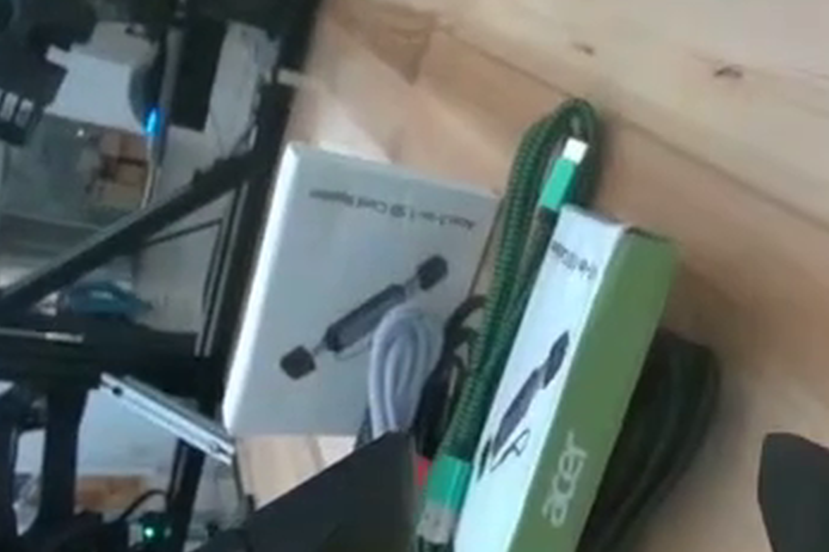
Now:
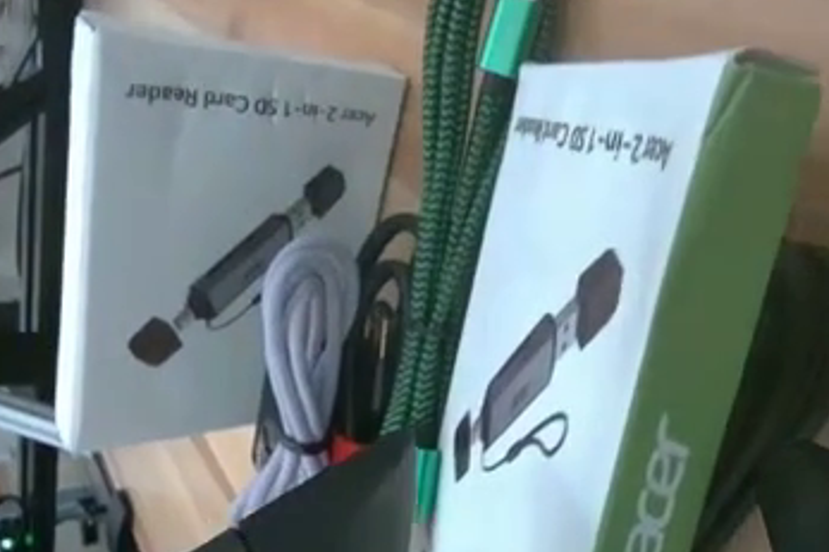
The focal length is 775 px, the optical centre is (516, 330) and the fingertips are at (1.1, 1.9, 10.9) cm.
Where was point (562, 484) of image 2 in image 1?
[518, 474]
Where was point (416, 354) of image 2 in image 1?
[469, 394]
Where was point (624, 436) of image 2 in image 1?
[546, 439]
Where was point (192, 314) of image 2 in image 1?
[326, 346]
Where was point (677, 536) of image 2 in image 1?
[577, 507]
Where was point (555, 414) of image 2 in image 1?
[525, 430]
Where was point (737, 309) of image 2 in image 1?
[622, 367]
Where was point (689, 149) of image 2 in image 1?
[598, 279]
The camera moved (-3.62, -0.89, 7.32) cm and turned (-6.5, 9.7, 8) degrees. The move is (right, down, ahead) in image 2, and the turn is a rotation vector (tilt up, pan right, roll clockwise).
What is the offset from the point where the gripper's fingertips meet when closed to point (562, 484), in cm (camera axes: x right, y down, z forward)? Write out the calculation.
Match in image 1: (518, 474)
Lens distortion: small
Without the rotation = (518, 474) rotated by (6.5, -9.7, -8) degrees = (401, 393)
Shift in x = 401 - 562 = -161 px
Pixels from centre = 401 - 516 = -115 px
Depth = (focal length · move right - pixels from centre · move ahead) / shift = (775 · (-3.62) - (-115) · 7.32) / (-161) = (-2805.5 - (-841.8)) / (-161) = -1963.7 / (-161) = 12.2 cm
Right of the camera = (x - centre x) · depth / focal length = (562 - 516) · 12.2 / 775 = 0.7 cm
Down from the camera = (y - centre y) · depth / focal length = (484 - 330) · 12.2 / 775 = 2.4 cm
Offset = (right, down, depth) - fingertips = (0.7, 2.4, 12.2) - (1.1, 1.9, 10.9) = (-0.4, 0.5, 1.3) cm
Between the fingers? maybe
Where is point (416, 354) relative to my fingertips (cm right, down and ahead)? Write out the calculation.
Match in image 1: (469, 394)
Lens distortion: small
Without the rotation = (469, 394) rotated by (6.5, -9.7, -8) degrees = (339, 322)
Shift in x = 339 - 416 = -77 px
Pixels from centre = 339 - 516 = -177 px
Depth = (focal length · move right - pixels from centre · move ahead) / shift = (775 · (-3.62) - (-177) · 7.32) / (-77) = (-2805.5 - (-1295.64)) / (-77) = -1509.86 / (-77) = 19.6 cm
Right of the camera = (x - centre x) · depth / focal length = (416 - 516) · 19.6 / 775 = -2.5 cm
Down from the camera = (y - centre y) · depth / focal length = (354 - 330) · 19.6 / 775 = 0.6 cm
Offset = (right, down, depth) - fingertips = (-2.5, 0.6, 19.6) - (1.1, 1.9, 10.9) = (-3.6, -1.3, 8.7) cm
Between the fingers? no
